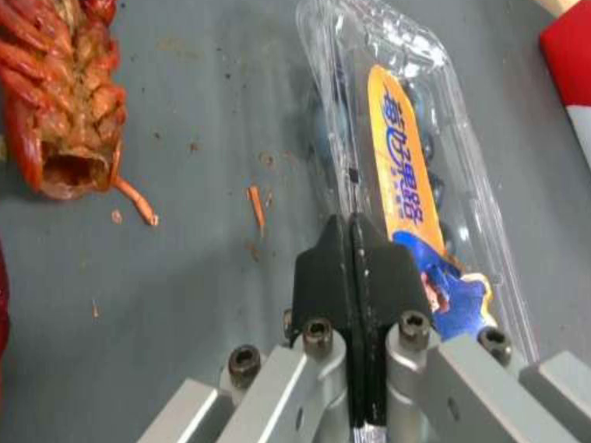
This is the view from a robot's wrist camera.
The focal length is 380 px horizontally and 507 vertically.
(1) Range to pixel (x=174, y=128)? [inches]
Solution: ~5.9 in.
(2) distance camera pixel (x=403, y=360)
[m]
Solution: ~0.093 m.
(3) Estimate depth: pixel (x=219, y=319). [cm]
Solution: ~13.8 cm.
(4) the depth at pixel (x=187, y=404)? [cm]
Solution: ~8.3 cm.
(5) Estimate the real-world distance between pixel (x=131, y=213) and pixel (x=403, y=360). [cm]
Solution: ~9.5 cm.
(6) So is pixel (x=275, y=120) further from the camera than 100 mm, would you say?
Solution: Yes.
